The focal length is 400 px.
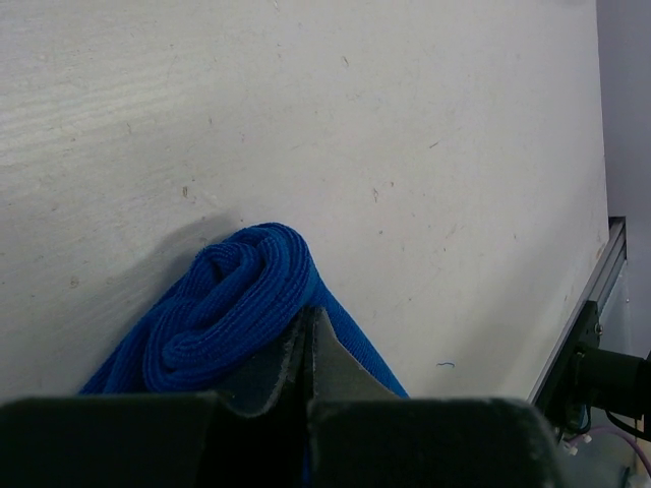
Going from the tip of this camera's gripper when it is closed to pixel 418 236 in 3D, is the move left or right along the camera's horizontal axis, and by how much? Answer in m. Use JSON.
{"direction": "right", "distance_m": 0.059}

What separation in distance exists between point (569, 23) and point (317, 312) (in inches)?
17.23

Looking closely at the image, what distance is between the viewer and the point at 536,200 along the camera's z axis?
1.189 feet

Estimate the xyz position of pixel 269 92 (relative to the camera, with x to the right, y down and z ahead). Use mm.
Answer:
(-25, -62, 157)

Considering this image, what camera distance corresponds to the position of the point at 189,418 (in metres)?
0.032

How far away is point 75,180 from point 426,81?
0.629ft

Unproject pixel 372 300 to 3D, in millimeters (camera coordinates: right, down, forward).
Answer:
(21, 28, 208)

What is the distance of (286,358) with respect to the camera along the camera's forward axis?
9.5cm

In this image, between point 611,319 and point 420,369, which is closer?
point 420,369

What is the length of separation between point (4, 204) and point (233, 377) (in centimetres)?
7.8

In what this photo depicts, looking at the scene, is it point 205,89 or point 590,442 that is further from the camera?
point 590,442

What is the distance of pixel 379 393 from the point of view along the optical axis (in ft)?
0.247

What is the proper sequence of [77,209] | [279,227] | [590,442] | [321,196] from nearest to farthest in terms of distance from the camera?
[77,209] < [279,227] < [321,196] < [590,442]

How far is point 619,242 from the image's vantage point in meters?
0.602

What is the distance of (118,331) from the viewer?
12.4 centimetres

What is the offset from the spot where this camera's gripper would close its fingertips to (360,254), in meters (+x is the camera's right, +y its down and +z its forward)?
(0.022, -0.021, 0.052)

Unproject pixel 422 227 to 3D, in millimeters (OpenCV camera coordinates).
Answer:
(54, -12, 237)

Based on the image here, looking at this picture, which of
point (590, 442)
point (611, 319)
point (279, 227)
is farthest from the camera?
point (611, 319)

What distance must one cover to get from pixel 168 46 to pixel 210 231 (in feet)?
0.206

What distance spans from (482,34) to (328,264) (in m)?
0.210

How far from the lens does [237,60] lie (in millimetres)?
147

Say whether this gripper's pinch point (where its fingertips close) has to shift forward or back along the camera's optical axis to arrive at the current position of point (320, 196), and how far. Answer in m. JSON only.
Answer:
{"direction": "forward", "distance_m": 0.031}

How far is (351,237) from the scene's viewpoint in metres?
0.194

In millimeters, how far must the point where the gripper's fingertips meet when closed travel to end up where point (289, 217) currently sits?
43

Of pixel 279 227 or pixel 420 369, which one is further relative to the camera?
pixel 420 369

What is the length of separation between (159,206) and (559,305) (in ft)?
1.434

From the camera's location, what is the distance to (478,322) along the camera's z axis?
11.64 inches
